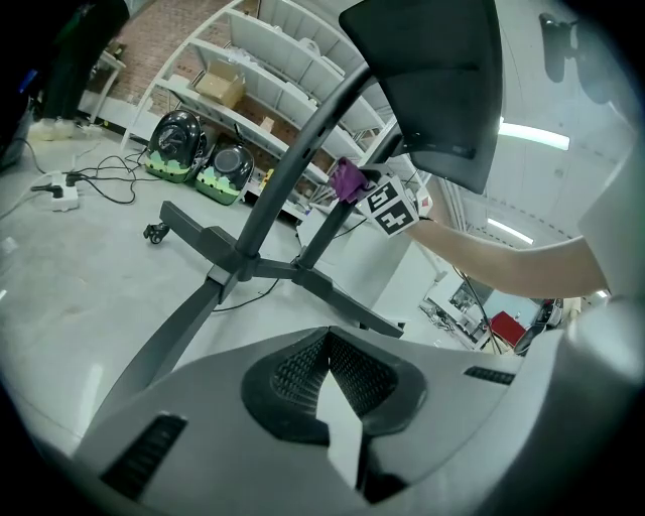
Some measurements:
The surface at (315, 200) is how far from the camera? 75.2 inches.
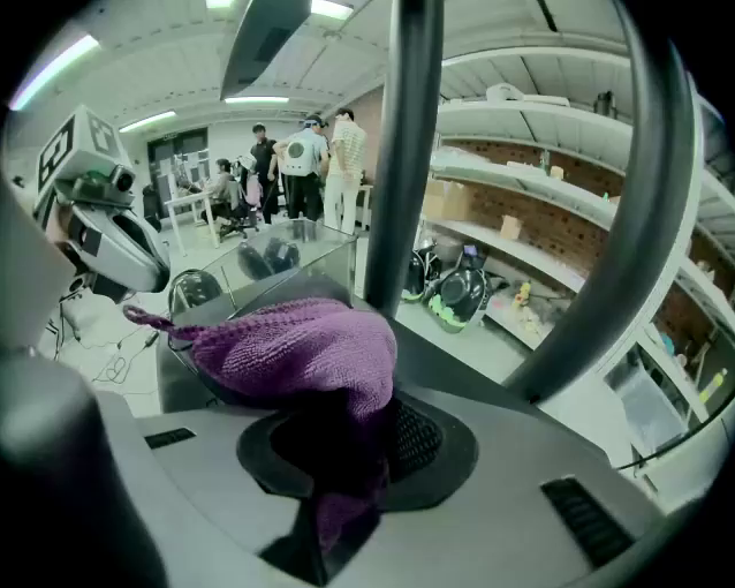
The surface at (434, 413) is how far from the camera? 2.5 inches.
